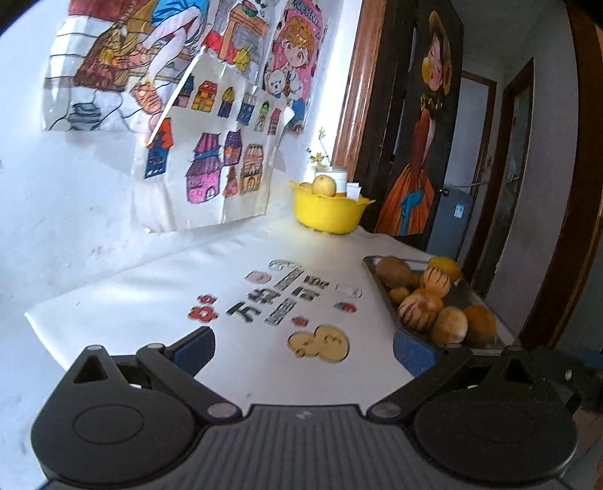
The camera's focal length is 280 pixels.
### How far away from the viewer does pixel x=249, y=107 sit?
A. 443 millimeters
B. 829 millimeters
A.

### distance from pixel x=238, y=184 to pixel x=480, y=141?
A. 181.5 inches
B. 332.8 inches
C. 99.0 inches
C.

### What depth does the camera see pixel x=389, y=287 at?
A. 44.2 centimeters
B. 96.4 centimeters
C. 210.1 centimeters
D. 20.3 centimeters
A.

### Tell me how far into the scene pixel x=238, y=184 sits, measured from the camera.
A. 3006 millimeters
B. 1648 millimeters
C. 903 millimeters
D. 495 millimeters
D.

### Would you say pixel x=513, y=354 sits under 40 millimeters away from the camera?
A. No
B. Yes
A.

